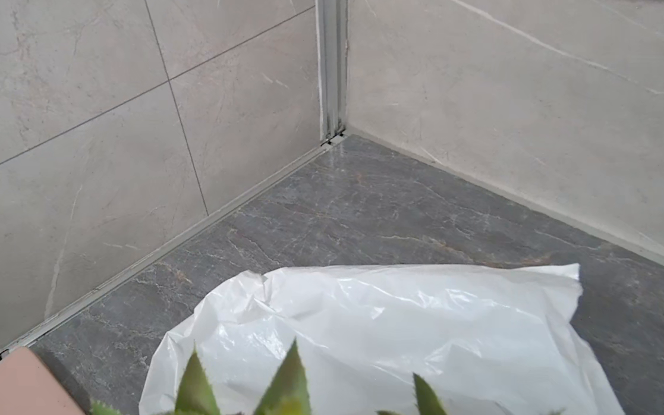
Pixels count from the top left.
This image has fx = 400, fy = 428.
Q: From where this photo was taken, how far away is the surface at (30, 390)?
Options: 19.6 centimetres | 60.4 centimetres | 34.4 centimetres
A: 34.4 centimetres
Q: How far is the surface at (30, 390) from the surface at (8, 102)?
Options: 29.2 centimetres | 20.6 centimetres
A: 29.2 centimetres
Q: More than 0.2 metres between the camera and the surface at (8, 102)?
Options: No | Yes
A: Yes
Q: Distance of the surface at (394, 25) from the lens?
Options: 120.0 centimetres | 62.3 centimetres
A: 62.3 centimetres
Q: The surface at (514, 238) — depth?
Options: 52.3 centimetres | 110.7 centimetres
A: 52.3 centimetres
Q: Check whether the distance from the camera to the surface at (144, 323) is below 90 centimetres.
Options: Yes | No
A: Yes
